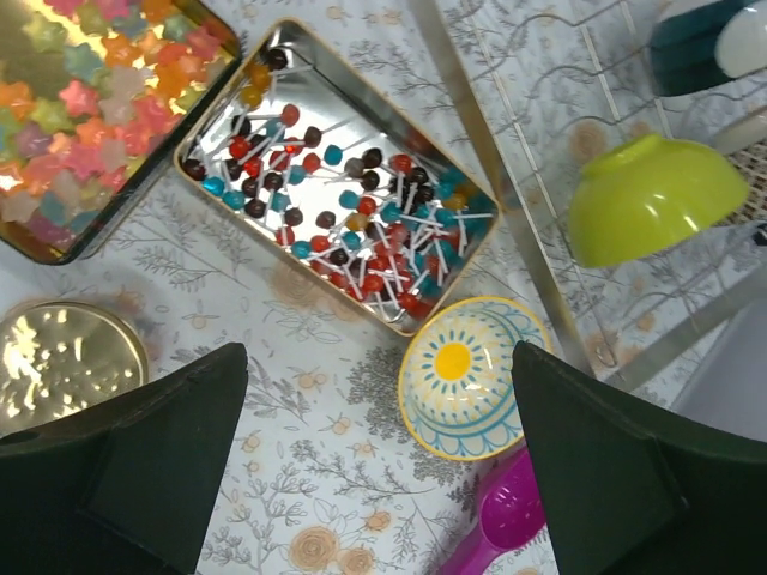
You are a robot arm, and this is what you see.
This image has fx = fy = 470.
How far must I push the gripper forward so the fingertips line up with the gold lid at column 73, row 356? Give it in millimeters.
roughly 54 mm
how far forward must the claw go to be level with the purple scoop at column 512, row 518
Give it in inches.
roughly 1.1 in
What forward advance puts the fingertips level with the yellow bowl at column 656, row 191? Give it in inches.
roughly 5.6 in
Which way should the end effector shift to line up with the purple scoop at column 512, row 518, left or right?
right
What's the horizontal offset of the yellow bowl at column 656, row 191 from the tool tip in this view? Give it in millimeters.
right by 161 mm
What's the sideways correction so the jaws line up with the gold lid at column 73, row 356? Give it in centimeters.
left by 16.7 cm
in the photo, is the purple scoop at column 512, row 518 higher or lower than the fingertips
lower
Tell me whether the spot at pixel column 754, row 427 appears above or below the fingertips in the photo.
below
